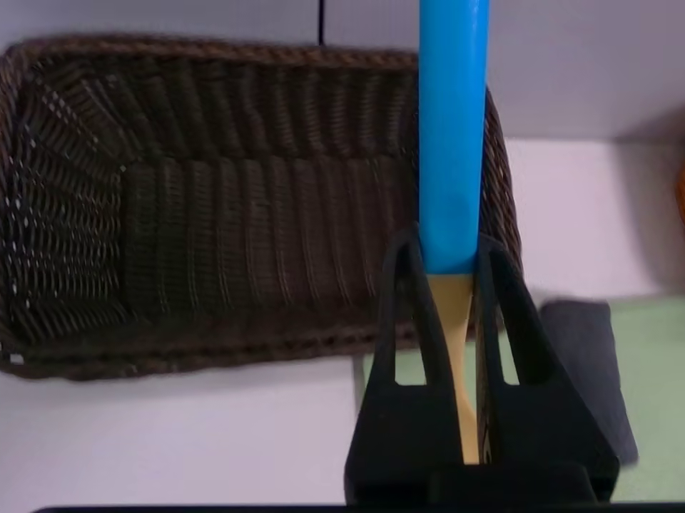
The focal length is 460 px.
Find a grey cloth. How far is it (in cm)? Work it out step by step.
Location: (574, 319)
Edge pixels: (569, 300), (636, 460)
Size in the image = √((636 - 569)² + (460 - 300)²) = 173 px
Actual size ≈ 12.4 cm
Distance from the camera = focal length × actual size / size in the image = 460 × 12.4 / 173 = 33.0 cm
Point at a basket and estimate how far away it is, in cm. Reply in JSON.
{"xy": [194, 191], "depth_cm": 35.7}
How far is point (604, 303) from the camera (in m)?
0.367
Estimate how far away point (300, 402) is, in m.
0.334
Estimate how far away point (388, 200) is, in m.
0.388
